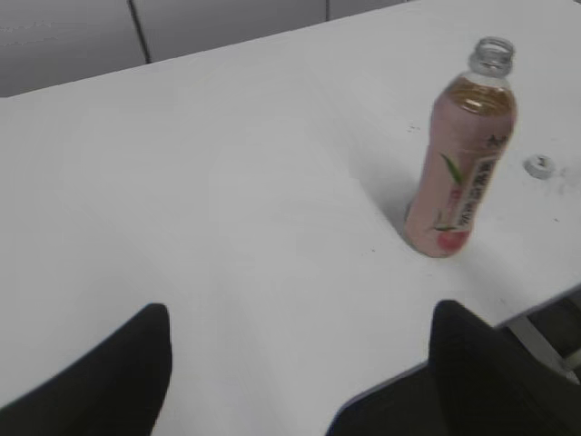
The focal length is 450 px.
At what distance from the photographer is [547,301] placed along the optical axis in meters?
0.40

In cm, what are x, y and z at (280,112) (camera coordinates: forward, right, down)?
(58.9, -1.2, -12.0)

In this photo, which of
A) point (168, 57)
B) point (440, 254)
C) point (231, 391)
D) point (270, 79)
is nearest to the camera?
point (231, 391)

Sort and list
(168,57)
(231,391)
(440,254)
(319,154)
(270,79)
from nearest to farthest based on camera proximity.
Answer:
(231,391)
(440,254)
(319,154)
(270,79)
(168,57)

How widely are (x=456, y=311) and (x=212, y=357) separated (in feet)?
0.99

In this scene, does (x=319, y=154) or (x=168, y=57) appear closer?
(x=319, y=154)

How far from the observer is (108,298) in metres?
0.41

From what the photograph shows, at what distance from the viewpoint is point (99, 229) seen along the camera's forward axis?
46.1cm

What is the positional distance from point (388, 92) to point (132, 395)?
0.58m

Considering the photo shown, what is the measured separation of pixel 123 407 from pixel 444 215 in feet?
1.13

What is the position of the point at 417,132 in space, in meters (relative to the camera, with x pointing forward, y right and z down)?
(0.559, 0.158, -0.089)

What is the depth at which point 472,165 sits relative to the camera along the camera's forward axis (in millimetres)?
343

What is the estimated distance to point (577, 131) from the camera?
0.57 m

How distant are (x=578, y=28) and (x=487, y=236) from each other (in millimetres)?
523

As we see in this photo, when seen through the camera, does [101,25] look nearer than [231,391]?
No

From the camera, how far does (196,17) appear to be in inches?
29.02

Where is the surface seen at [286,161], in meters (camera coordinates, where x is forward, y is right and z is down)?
(0.525, -0.005, -0.049)

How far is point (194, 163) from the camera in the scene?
525 mm

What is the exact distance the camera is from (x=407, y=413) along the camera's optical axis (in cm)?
34.6

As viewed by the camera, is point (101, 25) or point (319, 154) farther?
point (101, 25)

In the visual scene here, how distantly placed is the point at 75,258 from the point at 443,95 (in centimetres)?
36.5

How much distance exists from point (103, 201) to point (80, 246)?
0.199ft

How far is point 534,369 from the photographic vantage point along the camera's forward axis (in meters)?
0.08
